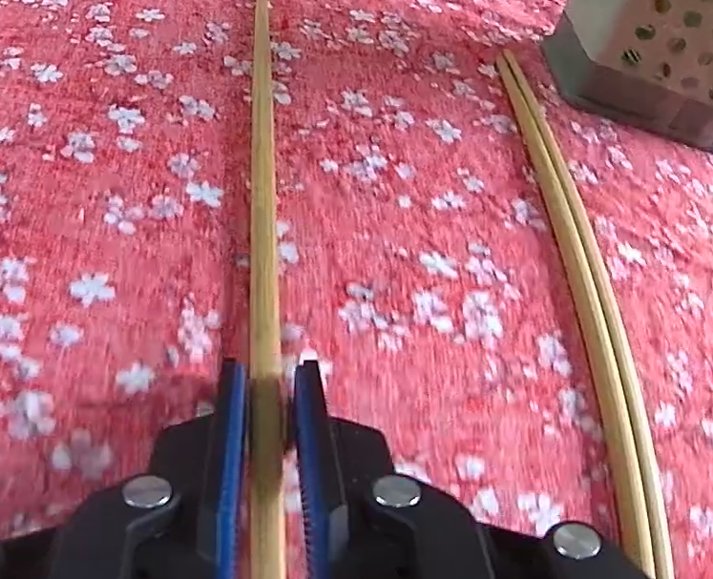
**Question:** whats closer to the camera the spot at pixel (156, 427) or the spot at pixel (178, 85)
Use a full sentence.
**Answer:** Measured from the camera, the closer of the spot at pixel (156, 427) and the spot at pixel (178, 85) is the spot at pixel (156, 427).

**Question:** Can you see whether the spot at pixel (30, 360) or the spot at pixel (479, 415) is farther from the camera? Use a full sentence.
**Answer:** Looking at the spot at pixel (30, 360) and the spot at pixel (479, 415), the one further back is the spot at pixel (479, 415).

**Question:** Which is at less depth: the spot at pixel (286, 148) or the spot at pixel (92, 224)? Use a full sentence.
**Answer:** When the spot at pixel (286, 148) and the spot at pixel (92, 224) are compared by distance to the camera, the closer is the spot at pixel (92, 224).

